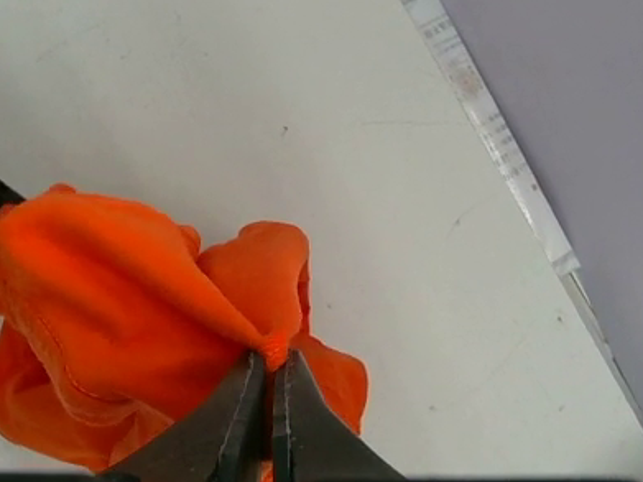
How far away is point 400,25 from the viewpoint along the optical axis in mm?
612

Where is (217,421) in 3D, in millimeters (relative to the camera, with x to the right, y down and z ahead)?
(-16, 27, 95)

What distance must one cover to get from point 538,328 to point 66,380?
50.6 cm

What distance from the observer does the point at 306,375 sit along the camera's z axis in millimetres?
121

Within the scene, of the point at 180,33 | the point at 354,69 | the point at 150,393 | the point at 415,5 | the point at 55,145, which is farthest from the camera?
the point at 415,5

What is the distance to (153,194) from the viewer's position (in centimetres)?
50.1

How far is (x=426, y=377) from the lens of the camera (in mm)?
544

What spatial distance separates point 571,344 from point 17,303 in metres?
0.54

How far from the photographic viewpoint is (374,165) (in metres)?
0.57

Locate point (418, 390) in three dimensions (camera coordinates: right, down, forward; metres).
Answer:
(0.082, 0.126, 0.539)

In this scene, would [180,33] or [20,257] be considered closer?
[20,257]

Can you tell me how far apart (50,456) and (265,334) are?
33.0 centimetres

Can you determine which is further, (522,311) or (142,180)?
(522,311)

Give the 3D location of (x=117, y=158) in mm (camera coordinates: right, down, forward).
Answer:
(-158, -63, 497)

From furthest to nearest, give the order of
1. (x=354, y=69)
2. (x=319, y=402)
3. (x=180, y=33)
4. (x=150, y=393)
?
1. (x=354, y=69)
2. (x=180, y=33)
3. (x=150, y=393)
4. (x=319, y=402)

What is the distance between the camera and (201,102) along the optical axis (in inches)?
20.89

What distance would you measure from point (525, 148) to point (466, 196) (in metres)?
0.09

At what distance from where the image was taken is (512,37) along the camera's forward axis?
1.934 ft

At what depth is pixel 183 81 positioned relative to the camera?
20.83 inches

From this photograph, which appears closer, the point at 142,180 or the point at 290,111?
the point at 142,180

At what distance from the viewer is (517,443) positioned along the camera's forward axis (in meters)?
0.56

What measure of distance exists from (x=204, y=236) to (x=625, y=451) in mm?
436

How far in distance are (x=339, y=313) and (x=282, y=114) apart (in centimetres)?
17.4
